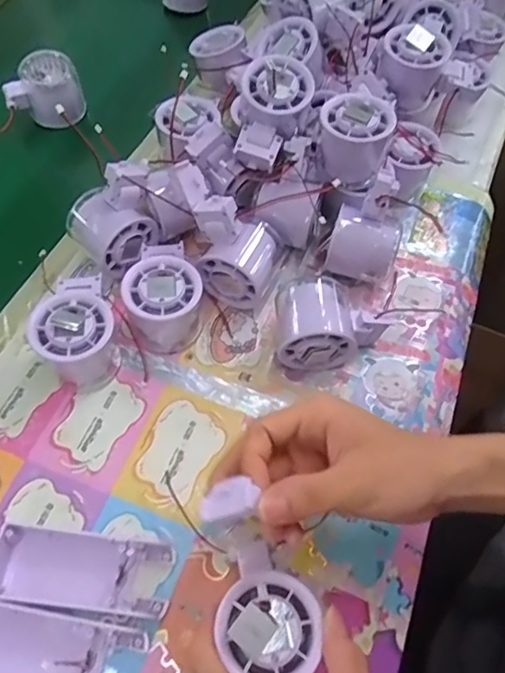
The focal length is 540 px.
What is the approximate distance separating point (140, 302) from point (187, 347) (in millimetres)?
60

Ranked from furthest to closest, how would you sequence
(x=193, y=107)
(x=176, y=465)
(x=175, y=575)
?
(x=193, y=107)
(x=176, y=465)
(x=175, y=575)

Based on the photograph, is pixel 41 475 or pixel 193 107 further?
pixel 193 107

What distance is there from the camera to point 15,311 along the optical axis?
17.94 inches

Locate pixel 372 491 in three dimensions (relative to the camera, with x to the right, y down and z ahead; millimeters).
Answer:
(63, 82, 284)

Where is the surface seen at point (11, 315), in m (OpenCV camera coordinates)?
(-0.203, -0.018, 0.454)

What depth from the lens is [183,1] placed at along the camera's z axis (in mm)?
694

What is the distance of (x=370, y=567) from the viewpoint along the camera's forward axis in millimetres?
367

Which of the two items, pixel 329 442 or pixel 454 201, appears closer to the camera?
pixel 329 442

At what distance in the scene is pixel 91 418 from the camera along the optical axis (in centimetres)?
40.2

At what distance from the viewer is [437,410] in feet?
1.413

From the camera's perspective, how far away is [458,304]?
0.478 meters

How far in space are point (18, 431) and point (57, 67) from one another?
15.29 inches

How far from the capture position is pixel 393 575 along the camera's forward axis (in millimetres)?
368

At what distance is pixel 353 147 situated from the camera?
426 mm

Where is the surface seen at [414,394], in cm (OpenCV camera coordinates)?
(12.8, 4.5, 42.6)

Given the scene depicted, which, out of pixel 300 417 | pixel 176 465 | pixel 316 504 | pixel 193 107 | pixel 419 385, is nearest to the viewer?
pixel 316 504

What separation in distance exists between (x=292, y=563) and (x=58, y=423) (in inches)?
7.69

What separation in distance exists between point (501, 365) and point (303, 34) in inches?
19.15

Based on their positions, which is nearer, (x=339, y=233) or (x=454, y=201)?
(x=339, y=233)

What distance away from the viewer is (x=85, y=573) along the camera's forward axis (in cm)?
33.8

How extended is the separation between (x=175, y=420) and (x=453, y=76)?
0.387 meters

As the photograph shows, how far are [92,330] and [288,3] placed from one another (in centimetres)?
37.2
